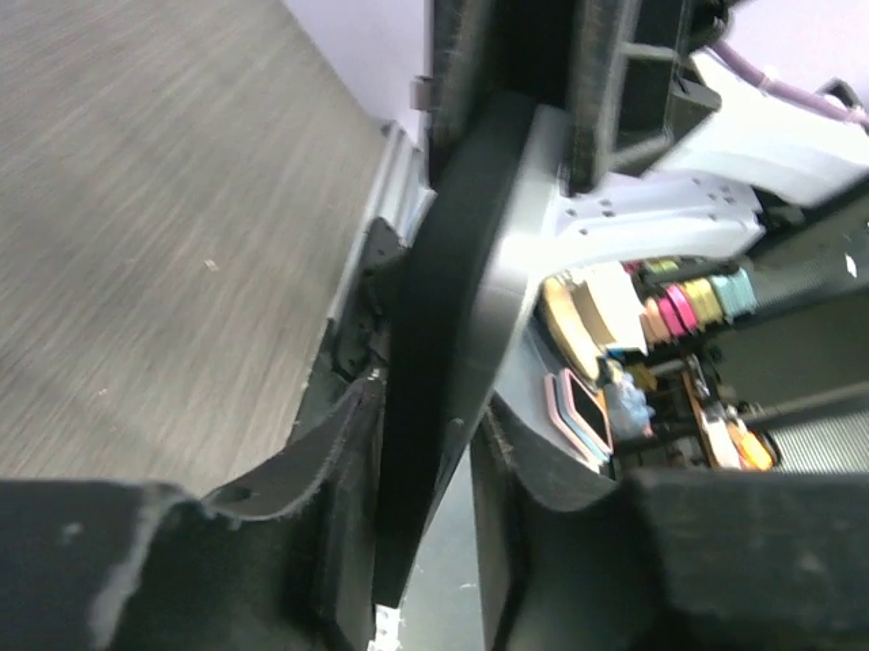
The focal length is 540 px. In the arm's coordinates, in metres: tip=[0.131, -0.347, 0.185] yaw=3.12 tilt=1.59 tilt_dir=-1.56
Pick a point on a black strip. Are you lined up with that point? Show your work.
Black strip: pixel (448, 258)
Spot straight below the gripper: (96, 532)
Gap right in the picture ≈ -0.054 m, after correcting for the viewing angle (in raw pixels, the point is right of the landing spot)
Gap up in the picture ≈ -0.025 m, after correcting for the viewing angle (in raw pixels, the point is above the landing spot)
Picture right, in the arm's axes = (cos(yaw), sin(yaw)) = (cos(3.12), sin(3.12)) = (-1.000, 0.022)
Picture up, in the arm's axes = (-sin(yaw), cos(yaw)) = (-0.022, -1.000)
Move = gap right × picture right + gap up × picture up = -0.054 × (-1.000, 0.022) + (-0.025) × (-0.022, -1.000) = (0.055, 0.024) m
Target = tip + move = (0.131, -0.347) + (0.055, 0.024) = (0.186, -0.323) m
Length of the move = √(0.055² + 0.024²) = 0.060 m
Lined up (within 0.02 m)? 0.060 ≥ 0.02, so no
